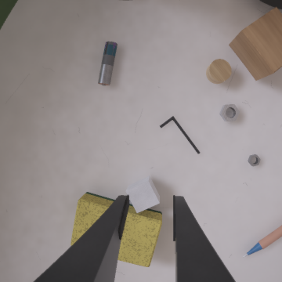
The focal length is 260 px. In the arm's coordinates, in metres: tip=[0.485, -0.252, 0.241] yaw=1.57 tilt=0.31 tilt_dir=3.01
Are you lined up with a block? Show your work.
Block: pixel (142, 194)
Where the gripper would land: (156, 156)
Gap right in the picture: about -0.014 m
Gap up in the picture: about -0.038 m
Picture right, in the arm's axes = (cos(yaw), sin(yaw)) = (cos(1.57), sin(1.57)) = (0.001, 1.000)
Picture up, in the arm's axes = (-sin(yaw), cos(yaw)) = (-1.000, 0.001)
Move = gap right * picture right + gap up * picture up = -0.014 * (0.001, 1.000) + (-0.038) * (-1.000, 0.001) = (0.038, -0.014) m
Target = tip + move = (0.485, -0.252) + (0.038, -0.014) = (0.523, -0.266) m
Length of the move = sqrt(0.038^2 + (-0.014)^2) = 0.040 m
Lined up (within 0.02 m)? 0.040 >= 0.02, so no
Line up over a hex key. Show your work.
Hex key: pixel (182, 130)
Where the gripper would land: (156, 156)
Gap right in the picture: about 0.030 m
Gap up in the picture: about 0.030 m
Picture right, in the arm's axes = (cos(yaw), sin(yaw)) = (cos(1.57), sin(1.57)) = (0.001, 1.000)
Picture up, in the arm's axes = (-sin(yaw), cos(yaw)) = (-1.000, 0.001)
Move = gap right * picture right + gap up * picture up = 0.030 * (0.001, 1.000) + 0.030 * (-1.000, 0.001) = (-0.030, 0.030) m
Target = tip + move = (0.485, -0.252) + (-0.030, 0.030) = (0.455, -0.222) m
Length of the move = sqrt((-0.030)^2 + 0.030^2) = 0.042 m
Lined up already (within 0.02 m)? 0.042 >= 0.02, so no
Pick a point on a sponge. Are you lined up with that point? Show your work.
Sponge: pixel (134, 233)
Where the gripper would land: (156, 156)
Gap right in the picture: about -0.024 m
Gap up in the picture: about -0.081 m
Picture right, in the arm's axes = (cos(yaw), sin(yaw)) = (cos(1.57), sin(1.57)) = (0.001, 1.000)
Picture up, in the arm's axes = (-sin(yaw), cos(yaw)) = (-1.000, 0.001)
Move = gap right * picture right + gap up * picture up = -0.024 * (0.001, 1.000) + (-0.081) * (-1.000, 0.001) = (0.081, -0.024) m
Target = tip + move = (0.485, -0.252) + (0.081, -0.024) = (0.566, -0.276) m
Length of the move = sqrt(0.081^2 + (-0.024)^2) = 0.084 m
Lined up (within 0.02 m)? 0.084 >= 0.02, so no
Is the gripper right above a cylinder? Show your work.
Cylinder: pixel (218, 71)
Where the gripper would land: (156, 156)
Gap right in the picture: about 0.069 m
Gap up in the picture: about 0.096 m
Picture right, in the arm's axes = (cos(yaw), sin(yaw)) = (cos(1.57), sin(1.57)) = (0.001, 1.000)
Picture up, in the arm's axes = (-sin(yaw), cos(yaw)) = (-1.000, 0.001)
Move = gap right * picture right + gap up * picture up = 0.069 * (0.001, 1.000) + 0.096 * (-1.000, 0.001) = (-0.096, 0.069) m
Target = tip + move = (0.485, -0.252) + (-0.096, 0.069) = (0.389, -0.183) m
Length of the move = sqrt((-0.096)^2 + 0.069^2) = 0.118 m
Lined up (within 0.02 m)? 0.118 >= 0.02, so no
